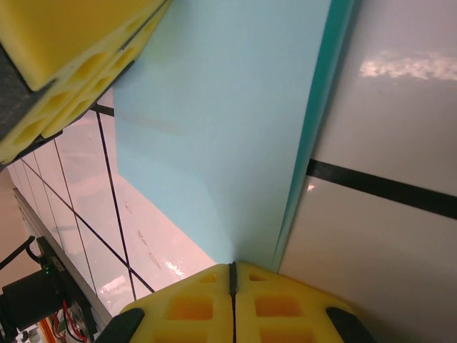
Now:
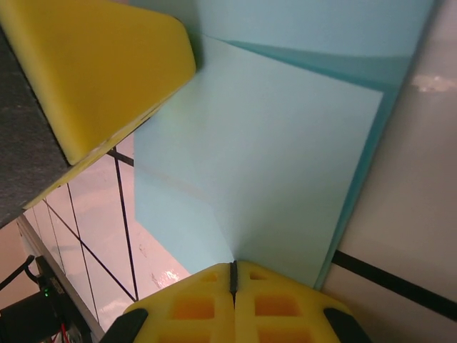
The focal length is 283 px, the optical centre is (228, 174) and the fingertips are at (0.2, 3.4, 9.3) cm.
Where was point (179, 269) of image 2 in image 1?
[167, 225]
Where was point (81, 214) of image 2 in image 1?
[75, 193]
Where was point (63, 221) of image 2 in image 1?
[58, 194]
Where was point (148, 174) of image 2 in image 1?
[130, 123]
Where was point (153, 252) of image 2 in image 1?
[138, 208]
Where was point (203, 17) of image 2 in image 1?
out of view
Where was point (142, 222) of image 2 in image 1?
[125, 175]
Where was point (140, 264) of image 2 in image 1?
[127, 223]
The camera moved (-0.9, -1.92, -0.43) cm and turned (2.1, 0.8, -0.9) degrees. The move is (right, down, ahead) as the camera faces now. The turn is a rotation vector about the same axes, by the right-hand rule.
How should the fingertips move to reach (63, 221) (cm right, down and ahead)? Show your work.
In image 1: (58, 194)
Lens distortion: small
Without the rotation = (58, 194) rotated by (-2.1, -0.8, 0.9) degrees = (52, 202)
Shift in y = 202 - 221 = -19 px
Pixels from centre = 202 - 174 = 28 px
Depth = (focal length * move down - pixels from centre * move ahead) / shift = (283 * (-1.92) - 28 * (-0.43)) / (-19) = (-543.36 - (-12.04)) / (-19) = -531.32 / (-19) = 28.0 cm
Right of the camera = (x - centre x) * depth / focal length = (63 - 228) * 28.0 / 283 = -16.3 cm
Down from the camera = (y - centre y) * depth / focal length = (221 - 174) * 28.0 / 283 = 4.7 cm
Offset = (right, down, depth) - fingertips = (-16.3, 4.7, 28.0) - (0.2, 3.4, 9.3) = (-16.5, 1.3, 18.7) cm
Is that point where the fingertips would close? no
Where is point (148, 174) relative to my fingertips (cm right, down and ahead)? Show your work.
In image 1: (130, 123)
Lens distortion: small
Without the rotation = (130, 123) rotated by (-2.1, -0.8, 0.9) degrees = (127, 132)
Shift in y = 132 - 174 = -42 px
Pixels from centre = 132 - 174 = -42 px
Depth = (focal length * move down - pixels from centre * move ahead) / shift = (283 * (-1.92) - (-42) * (-0.43)) / (-42) = (-543.36 - 18.06) / (-42) = -561.42 / (-42) = 13.4 cm
Right of the camera = (x - centre x) * depth / focal length = (148 - 228) * 13.4 / 283 = -3.8 cm
Down from the camera = (y - centre y) * depth / focal length = (174 - 174) * 13.4 / 283 = 0.0 cm
Offset = (right, down, depth) - fingertips = (-3.8, 0.0, 13.4) - (0.2, 3.4, 9.3) = (-4.0, -3.4, 4.1) cm
Is that point where the fingertips would close? no
